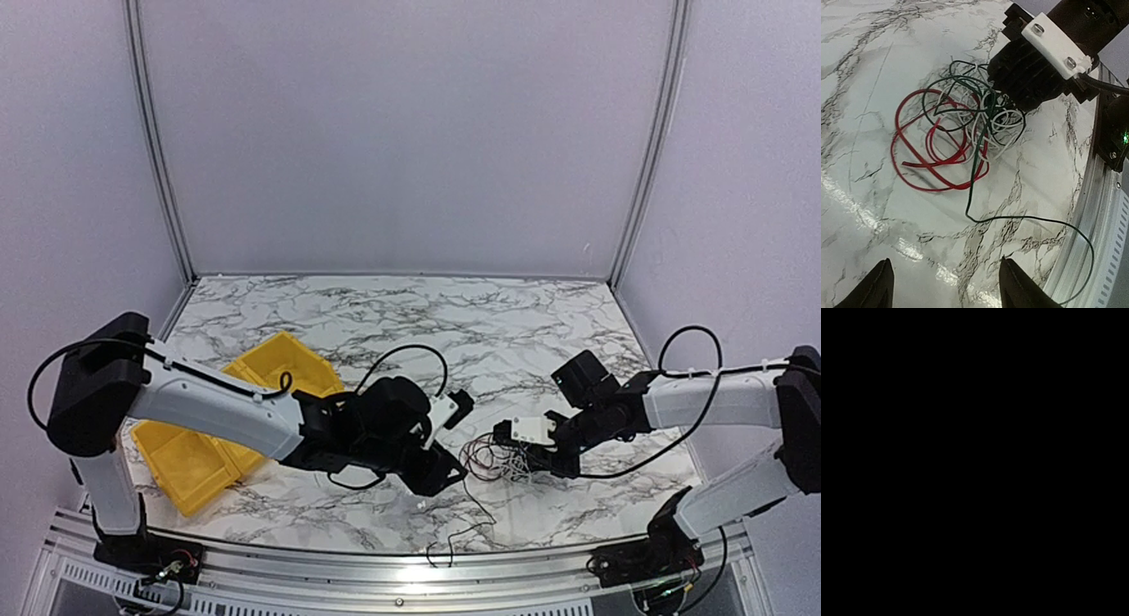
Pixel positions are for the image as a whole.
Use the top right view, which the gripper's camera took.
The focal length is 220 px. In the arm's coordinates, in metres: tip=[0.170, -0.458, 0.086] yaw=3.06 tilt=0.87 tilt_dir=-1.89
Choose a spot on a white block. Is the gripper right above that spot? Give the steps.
White block: at (1055, 40)
Spot straight below the gripper: (921, 261)
Error right in the image ≈ 0.049 m
Error up in the image ≈ 0.110 m
Image right, in the arm's axes = (cos(yaw), sin(yaw)) = (cos(3.06), sin(3.06)) = (-0.997, 0.082)
Image up, in the arm's axes = (-sin(yaw), cos(yaw)) = (-0.082, -0.997)
Move = error right · image right + error up · image up = 0.049 · (-0.997, 0.082) + 0.110 · (-0.082, -0.997) = (-0.058, -0.106) m
New position = tip + move = (0.170, -0.458) + (-0.058, -0.106) = (0.112, -0.564) m
Distance to move = √((-0.058)² + (-0.106)²) = 0.121 m
Lined up (within 0.02 m)? 0.121 ≥ 0.02, so no
